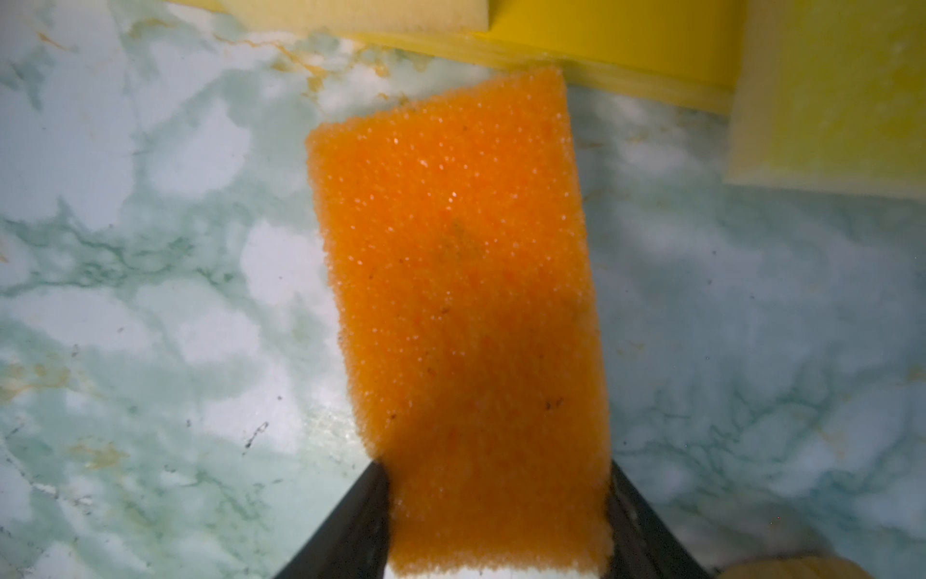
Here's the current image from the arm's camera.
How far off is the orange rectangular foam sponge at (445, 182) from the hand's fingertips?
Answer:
Around 7.6 centimeters, I'd say.
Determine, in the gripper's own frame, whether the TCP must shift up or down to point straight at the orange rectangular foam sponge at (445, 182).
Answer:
It's up.
